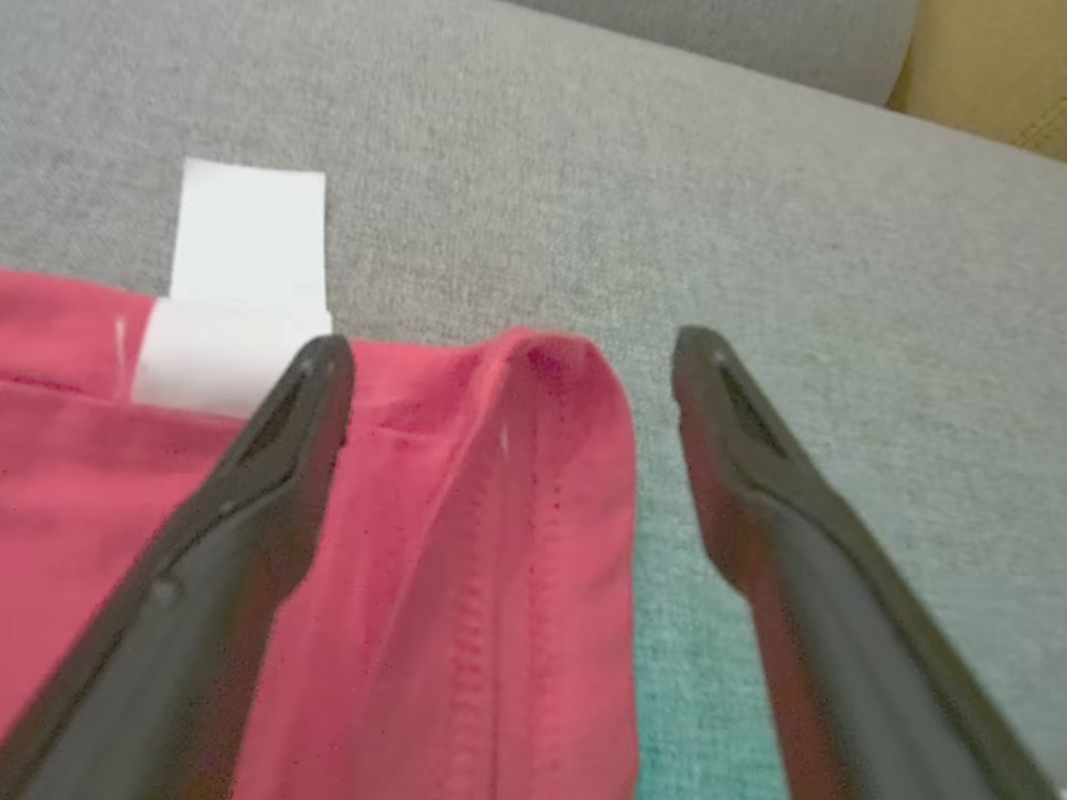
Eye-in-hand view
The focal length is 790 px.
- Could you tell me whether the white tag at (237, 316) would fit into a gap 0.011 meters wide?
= no
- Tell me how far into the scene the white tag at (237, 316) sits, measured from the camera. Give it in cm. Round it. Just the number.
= 12
